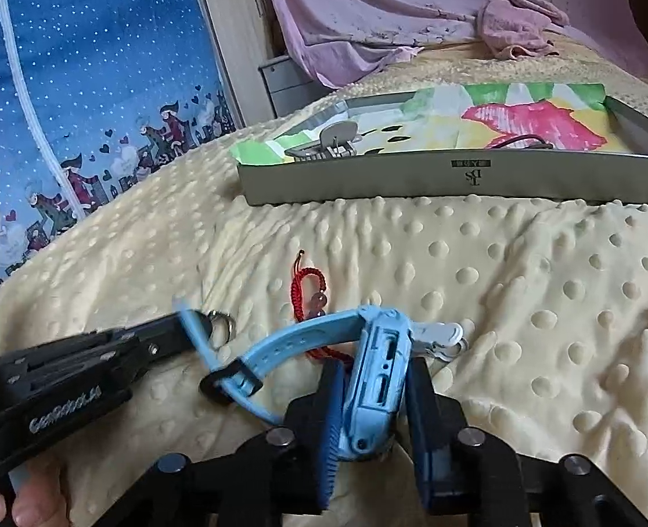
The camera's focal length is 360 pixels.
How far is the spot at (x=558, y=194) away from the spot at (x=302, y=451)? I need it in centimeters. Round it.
20
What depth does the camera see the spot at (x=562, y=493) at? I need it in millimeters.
49
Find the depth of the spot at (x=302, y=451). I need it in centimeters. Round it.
7
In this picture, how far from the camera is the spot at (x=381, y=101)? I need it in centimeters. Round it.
43
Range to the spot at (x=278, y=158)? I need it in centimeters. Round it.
32
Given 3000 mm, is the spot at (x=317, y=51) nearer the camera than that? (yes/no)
Yes.
